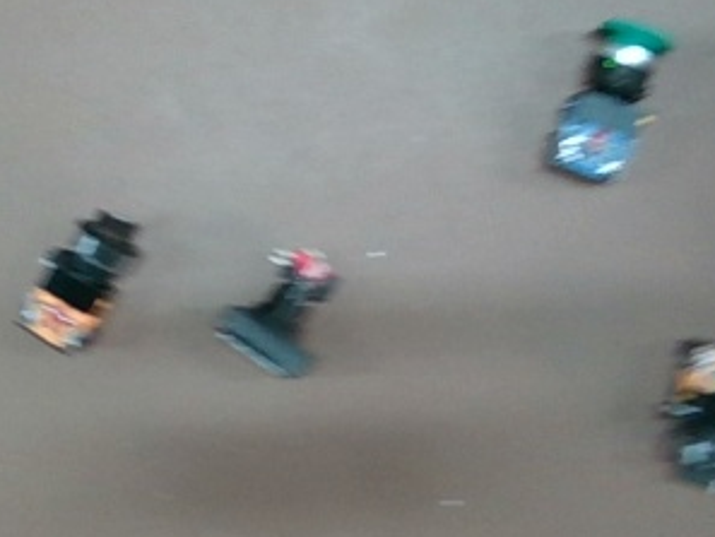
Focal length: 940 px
Query: Guess how far pixel column 85, row 152 is from the lens. Report lengths in centimeters. Use a full sentence.
Result: The distance between the camera and pixel column 85, row 152 comes out to 50.0cm.
Query: What distance is there between pixel column 593, row 205 and pixel column 629, row 25 (centimeters)? Use a full sentence.
Result: The direct distance between pixel column 593, row 205 and pixel column 629, row 25 works out to 9.4cm.
Query: Straight-line distance, pixel column 383, row 410 to pixel column 345, row 384 (centimeters)? Use a full sentence.
Result: The vector from pixel column 383, row 410 to pixel column 345, row 384 has a length of 2.6cm.
